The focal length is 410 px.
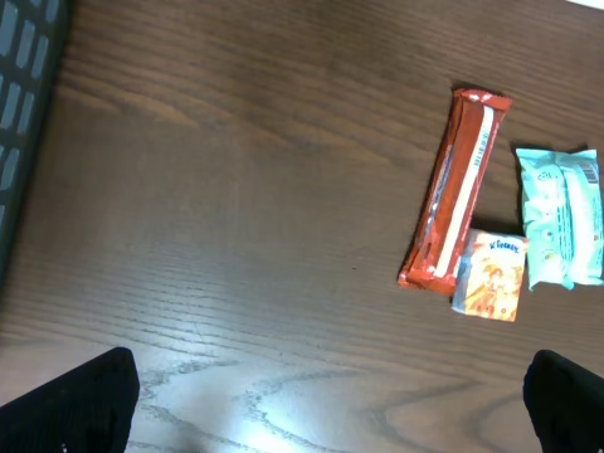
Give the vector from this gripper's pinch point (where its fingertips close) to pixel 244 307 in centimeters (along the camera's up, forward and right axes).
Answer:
(-3.3, 24.4, -5.2)

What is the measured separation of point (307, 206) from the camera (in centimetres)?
34.2

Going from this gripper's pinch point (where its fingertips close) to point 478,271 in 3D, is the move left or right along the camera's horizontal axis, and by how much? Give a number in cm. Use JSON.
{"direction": "right", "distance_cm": 14.3}

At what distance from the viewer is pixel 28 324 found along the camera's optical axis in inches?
12.57

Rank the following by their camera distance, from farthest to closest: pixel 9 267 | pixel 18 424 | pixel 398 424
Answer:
pixel 398 424, pixel 9 267, pixel 18 424

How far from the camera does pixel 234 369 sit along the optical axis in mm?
341

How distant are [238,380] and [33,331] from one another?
0.159m

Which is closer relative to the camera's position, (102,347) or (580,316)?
(102,347)

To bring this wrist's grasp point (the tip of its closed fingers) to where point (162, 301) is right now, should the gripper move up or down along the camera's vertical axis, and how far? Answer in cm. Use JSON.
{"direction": "down", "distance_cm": 2.5}

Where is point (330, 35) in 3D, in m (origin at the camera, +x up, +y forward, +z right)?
(0.158, 0.337, 0.024)

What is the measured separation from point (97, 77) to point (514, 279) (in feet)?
1.214

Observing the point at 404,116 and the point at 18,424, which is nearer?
the point at 18,424

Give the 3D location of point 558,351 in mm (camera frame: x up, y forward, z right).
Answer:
(-122, 379, 250)

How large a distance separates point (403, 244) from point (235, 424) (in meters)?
0.208

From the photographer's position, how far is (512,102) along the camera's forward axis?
1.181 feet

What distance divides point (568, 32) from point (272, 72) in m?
0.280

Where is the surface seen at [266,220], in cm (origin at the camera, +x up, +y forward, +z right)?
(0.5, 33.8, -2.9)

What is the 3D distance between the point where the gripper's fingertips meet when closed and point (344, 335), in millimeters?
265

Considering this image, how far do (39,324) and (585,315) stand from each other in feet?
1.580

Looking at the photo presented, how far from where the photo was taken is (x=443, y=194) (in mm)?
340

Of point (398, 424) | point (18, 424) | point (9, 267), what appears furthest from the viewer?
point (398, 424)

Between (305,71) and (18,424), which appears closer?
(18,424)

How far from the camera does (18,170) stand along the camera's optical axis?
293mm

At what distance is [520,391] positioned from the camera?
0.376 metres

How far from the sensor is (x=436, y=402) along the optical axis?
0.365 metres

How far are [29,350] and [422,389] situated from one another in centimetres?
32.3

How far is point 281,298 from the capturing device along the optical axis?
0.343 meters
